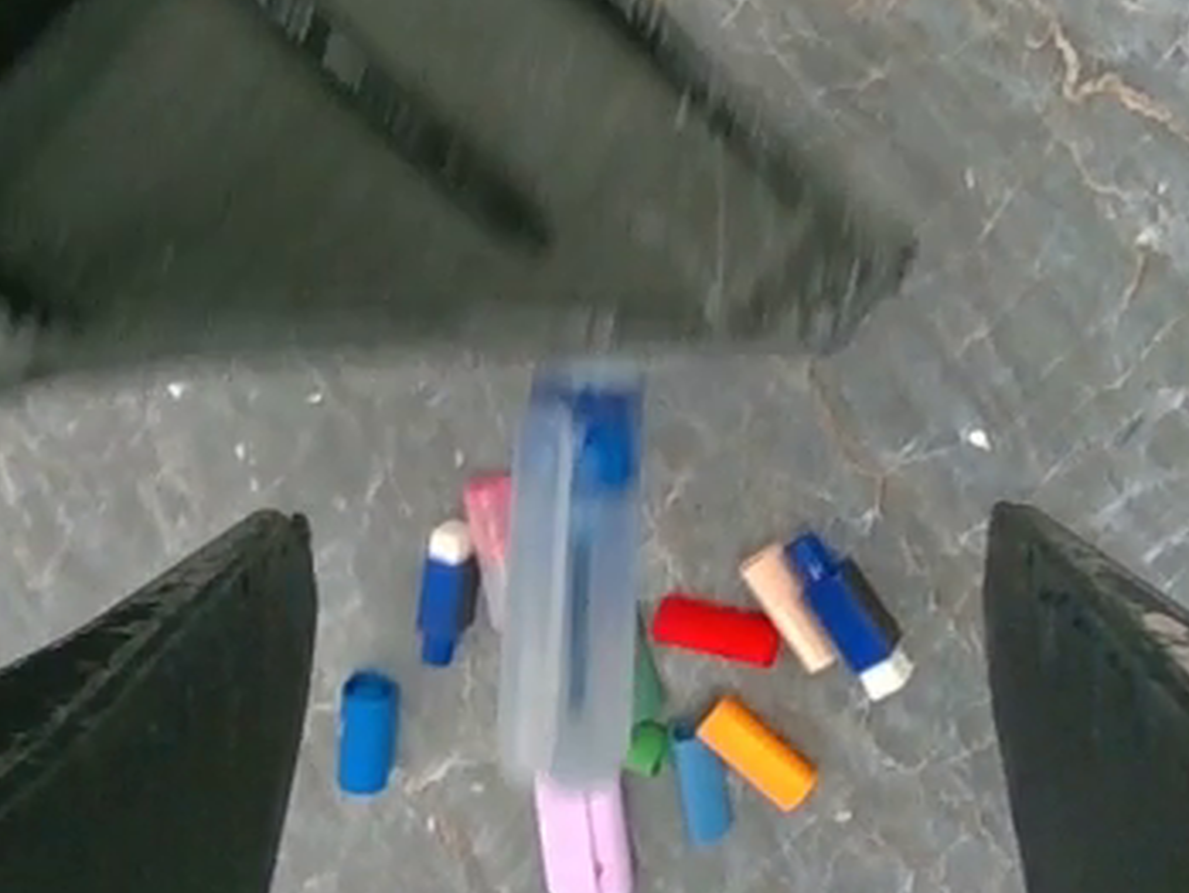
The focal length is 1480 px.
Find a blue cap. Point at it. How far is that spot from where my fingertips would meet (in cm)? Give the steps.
Where the fingertips would meet: at (644, 543), depth: about 14.9 cm
Blue cap: at (366, 697), depth: about 40.6 cm
Ahead = object depth - fingertip depth = 40.6 - 14.9 = 25.7 cm
Right of the fingertips: about -8.0 cm
Down from the fingertips: about 7.5 cm
Total distance = sqrt(ahead^2 + right^2 + down^2) = sqrt(25.7^2 + (-8.0)^2 + 7.5^2) = 27.9 cm
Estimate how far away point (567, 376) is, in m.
0.15
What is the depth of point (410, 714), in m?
0.41
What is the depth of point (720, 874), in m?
0.39
